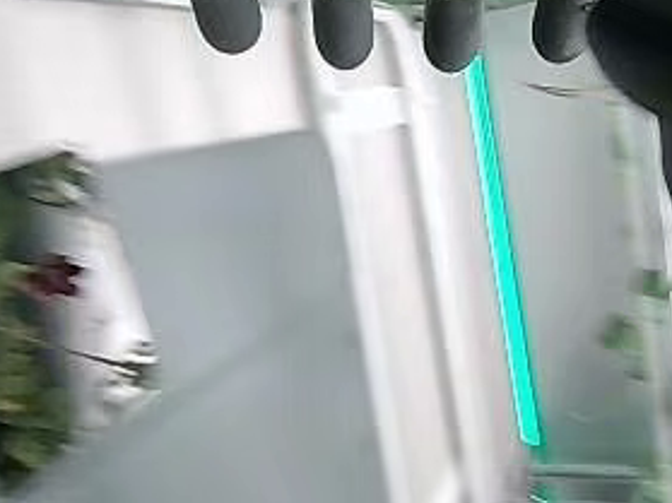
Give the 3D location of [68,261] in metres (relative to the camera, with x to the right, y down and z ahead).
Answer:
(-0.134, 0.005, 0.401)

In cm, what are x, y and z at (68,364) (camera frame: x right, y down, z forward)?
(-13.1, 5.7, 39.2)

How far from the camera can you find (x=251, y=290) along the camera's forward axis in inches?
21.30

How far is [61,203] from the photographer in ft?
1.32

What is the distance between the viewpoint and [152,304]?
451 millimetres

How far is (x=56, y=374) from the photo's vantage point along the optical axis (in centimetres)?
38.6

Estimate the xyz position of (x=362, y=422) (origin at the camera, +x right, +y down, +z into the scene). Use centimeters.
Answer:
(2.4, 15.2, 66.2)

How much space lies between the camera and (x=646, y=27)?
0.211 feet

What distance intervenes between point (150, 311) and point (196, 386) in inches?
2.33

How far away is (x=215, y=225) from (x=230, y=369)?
9.7cm

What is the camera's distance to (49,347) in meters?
0.39

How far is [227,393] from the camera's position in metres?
0.50

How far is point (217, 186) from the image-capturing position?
20.54 inches

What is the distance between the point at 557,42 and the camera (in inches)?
6.12
